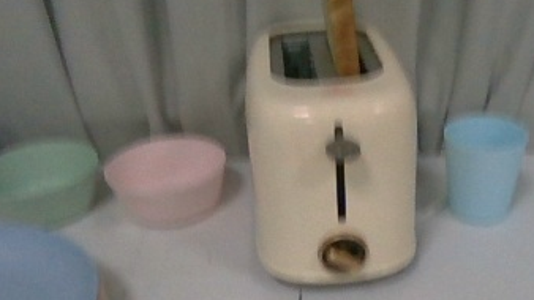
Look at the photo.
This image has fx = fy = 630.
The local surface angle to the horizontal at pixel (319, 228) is 84 degrees.
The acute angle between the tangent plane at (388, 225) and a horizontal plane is 86 degrees.
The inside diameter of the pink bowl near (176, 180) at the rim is 0.109 m.
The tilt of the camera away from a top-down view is 64 degrees.
